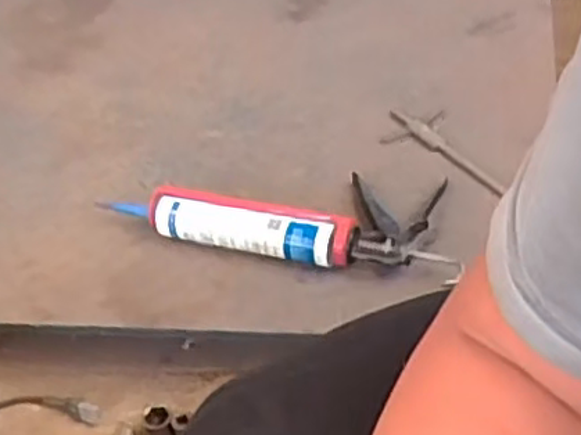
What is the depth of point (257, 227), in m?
0.97
